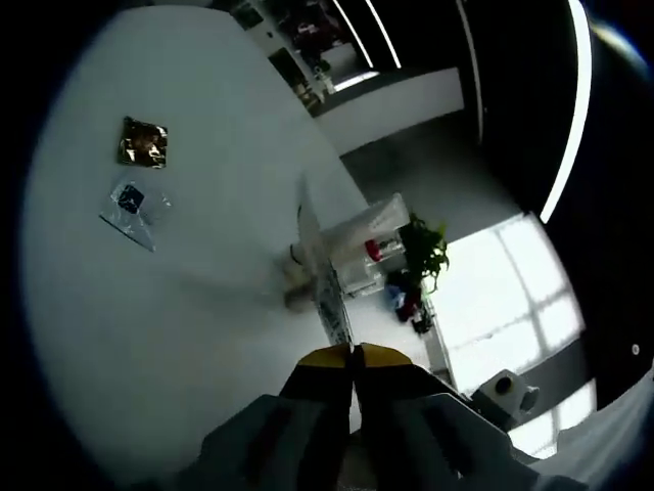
**Question:** Is the camera closer to the point at (465, 368) than to the white table at (184, 327)? Reply YES or NO.
**Answer:** NO

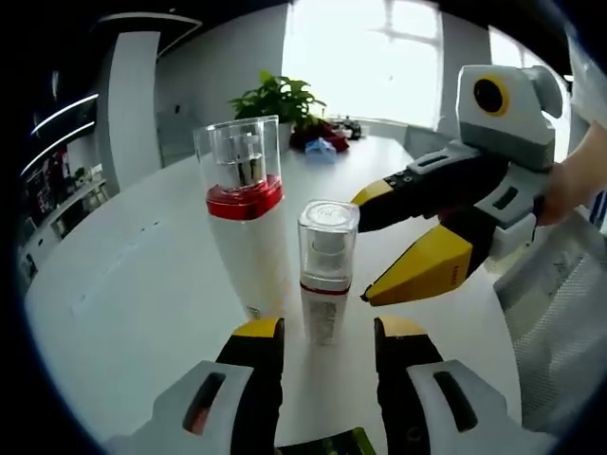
**Question:** Is the camera closer to the point at (327, 131) than to the point at (269, 256)? Reply YES or NO.
**Answer:** NO

